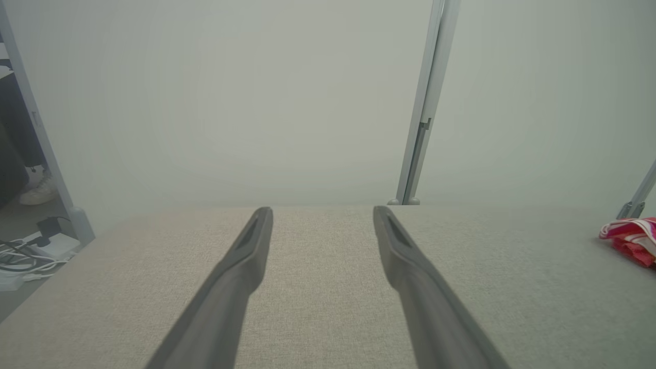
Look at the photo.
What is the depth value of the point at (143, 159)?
65.9 cm

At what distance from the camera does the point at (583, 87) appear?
75.8 cm

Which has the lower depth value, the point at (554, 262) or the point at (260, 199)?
the point at (554, 262)

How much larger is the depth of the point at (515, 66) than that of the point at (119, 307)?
46.0 cm

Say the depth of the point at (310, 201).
78.8 cm

